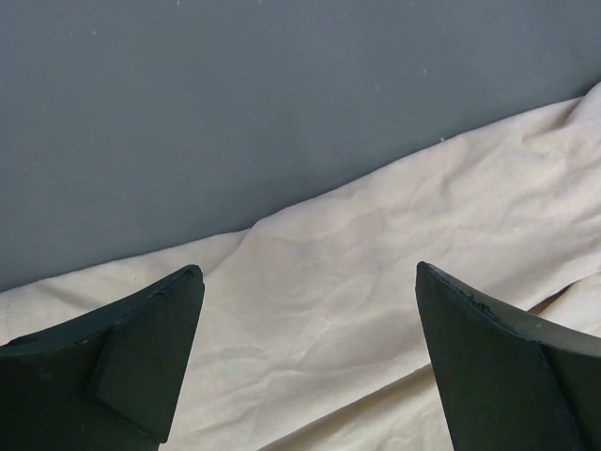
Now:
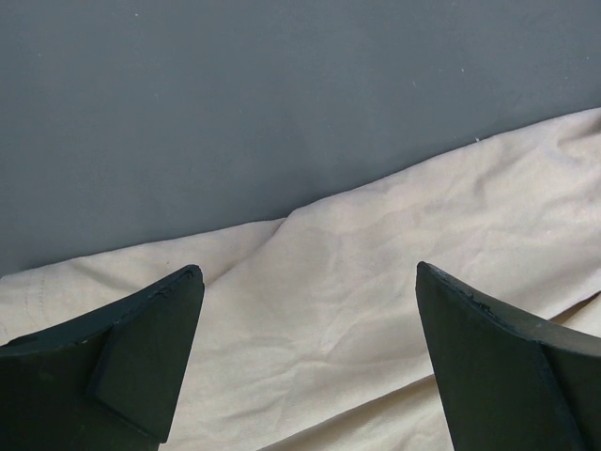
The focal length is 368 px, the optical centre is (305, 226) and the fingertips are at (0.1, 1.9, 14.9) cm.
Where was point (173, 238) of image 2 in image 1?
[140, 254]
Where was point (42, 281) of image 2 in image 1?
[8, 305]
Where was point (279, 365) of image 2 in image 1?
[251, 375]
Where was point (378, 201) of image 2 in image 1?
[343, 207]
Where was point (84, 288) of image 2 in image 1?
[51, 310]
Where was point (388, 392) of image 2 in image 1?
[359, 397]
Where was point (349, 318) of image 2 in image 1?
[320, 325]
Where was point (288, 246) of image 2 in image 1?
[254, 257]
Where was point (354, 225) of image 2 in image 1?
[320, 233]
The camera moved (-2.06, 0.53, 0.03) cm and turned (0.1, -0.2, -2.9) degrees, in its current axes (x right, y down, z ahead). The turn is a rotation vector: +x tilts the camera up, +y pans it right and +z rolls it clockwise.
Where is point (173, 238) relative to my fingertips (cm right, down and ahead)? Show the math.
In image 1: (140, 254)
Lens distortion: small
Without the rotation = (140, 254) rotated by (-0.1, 0.2, 2.9) degrees = (140, 246)
Disparity in x = 140 − 173 = -33 px
Pixels from centre = 140 − 305 = -165 px
Depth = (focal length × move right − pixels from centre × move ahead) ÷ disparity = (368 × (-2.06) − (-165) × 0.03) ÷ (-33) = (-758.08 − (-4.95)) ÷ (-33) = -753.13 ÷ (-33) = 22.8 cm
Right of the camera = (x − centre x) × depth ÷ focal length = (173 − 305) × 22.8 ÷ 368 = -8.2 cm
Down from the camera = (y − centre y) × depth ÷ focal length = (238 − 226) × 22.8 ÷ 368 = 0.7 cm
Offset = (right, down, depth) − fingertips = (-8.2, 0.7, 22.8) − (0.1, 1.9, 14.9) = (-8.3, -1.2, 7.9) cm
Is that point where the fingertips would close? no
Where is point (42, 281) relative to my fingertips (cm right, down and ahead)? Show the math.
In image 1: (8, 305)
Lens distortion: small
Without the rotation = (8, 305) rotated by (-0.1, 0.2, 2.9) degrees = (6, 290)
Disparity in x = 6 − 42 = -36 px
Pixels from centre = 6 − 305 = -299 px
Depth = (focal length × move right − pixels from centre × move ahead) ÷ disparity = (368 × (-2.06) − (-299) × 0.03) ÷ (-36) = (-758.08 − (-8.97)) ÷ (-36) = -749.11 ÷ (-36) = 20.8 cm
Right of the camera ≈ -15.1 cm
Down from the camera ≈ 3.2 cm
Offset = (right, down, depth) − fingertips = (-15.1, 3.2, 20.8) − (0.1, 1.9, 14.9) = (-15.2, 1.3, 5.9) cm
Is that point where the fingertips would close? no
